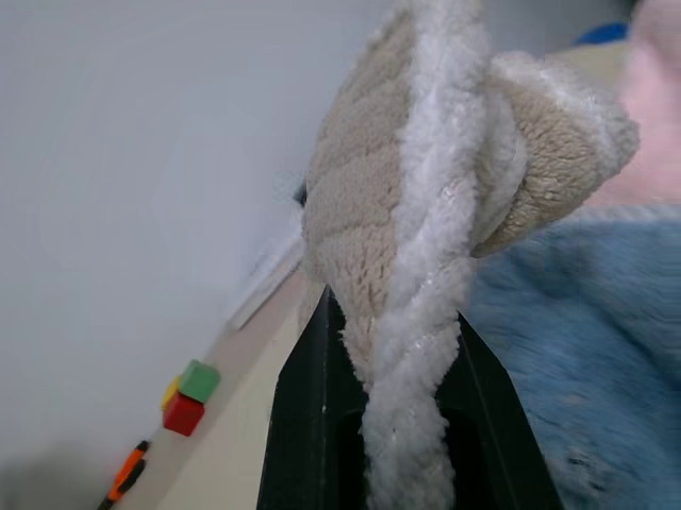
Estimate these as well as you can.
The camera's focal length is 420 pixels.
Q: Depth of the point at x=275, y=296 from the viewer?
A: About 574 millimetres
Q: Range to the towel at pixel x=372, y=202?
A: About 69 millimetres
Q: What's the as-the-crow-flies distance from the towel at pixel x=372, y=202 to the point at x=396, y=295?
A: About 17 millimetres
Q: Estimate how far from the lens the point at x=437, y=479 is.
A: About 58 millimetres
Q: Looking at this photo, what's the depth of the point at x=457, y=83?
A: About 64 millimetres
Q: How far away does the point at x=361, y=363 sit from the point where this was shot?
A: About 62 millimetres
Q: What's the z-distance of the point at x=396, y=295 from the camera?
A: About 61 millimetres
